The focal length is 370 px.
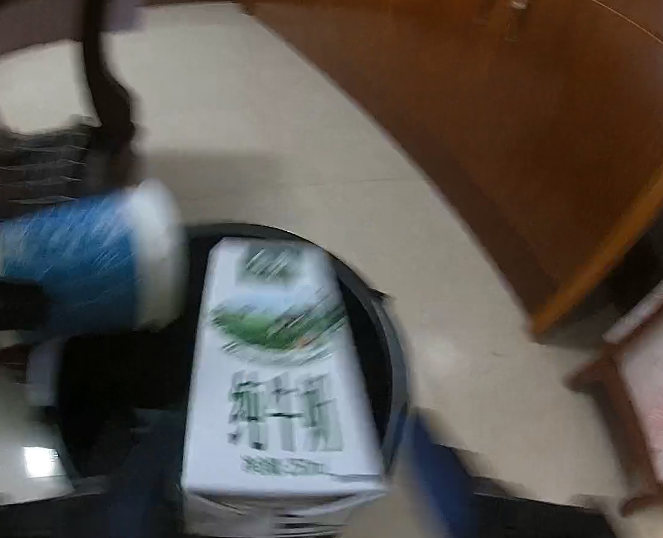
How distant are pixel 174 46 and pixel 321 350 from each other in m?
1.650

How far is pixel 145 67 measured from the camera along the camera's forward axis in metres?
1.092

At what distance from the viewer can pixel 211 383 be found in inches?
4.13

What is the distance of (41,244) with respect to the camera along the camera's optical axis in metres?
0.114

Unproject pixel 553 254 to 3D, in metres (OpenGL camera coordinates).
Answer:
(0.382, 0.036, -0.559)

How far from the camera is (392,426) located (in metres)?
0.209

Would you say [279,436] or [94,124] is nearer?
[279,436]

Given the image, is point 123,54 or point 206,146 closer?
point 206,146

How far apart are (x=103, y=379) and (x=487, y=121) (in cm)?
72.7

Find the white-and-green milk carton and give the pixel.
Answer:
(279,382)

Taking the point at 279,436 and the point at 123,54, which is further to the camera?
the point at 123,54

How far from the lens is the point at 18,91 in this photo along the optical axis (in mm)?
900

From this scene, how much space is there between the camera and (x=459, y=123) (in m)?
0.704

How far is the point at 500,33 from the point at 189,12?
2104mm

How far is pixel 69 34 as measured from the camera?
0.429m

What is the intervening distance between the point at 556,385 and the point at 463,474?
2.051ft

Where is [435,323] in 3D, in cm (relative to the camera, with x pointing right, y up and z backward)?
(16.9, -8.5, -58.3)

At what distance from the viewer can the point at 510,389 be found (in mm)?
532
